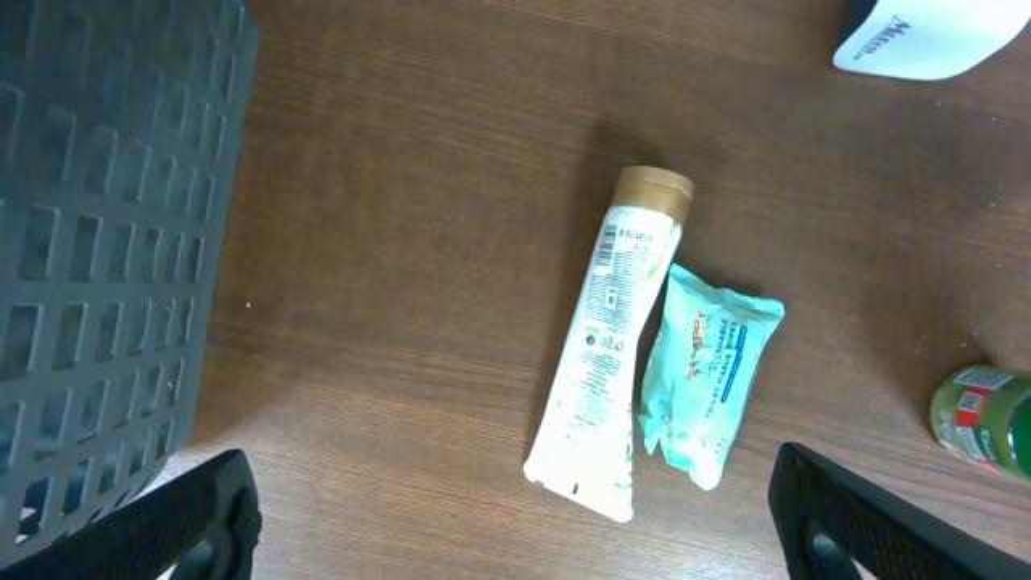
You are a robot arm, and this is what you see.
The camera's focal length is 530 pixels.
**Printing this photo line by line beginning at the top, would the green wipes packet at <720, 323> start printing later than the white tan-capped plastic tube? Return JSON.**
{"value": "no"}

**In top-left-origin pixel coordinates, is the y of the green wipes packet at <720, 323> minus the y of the white tan-capped plastic tube positive or negative? Return JSON.**
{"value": "negative"}

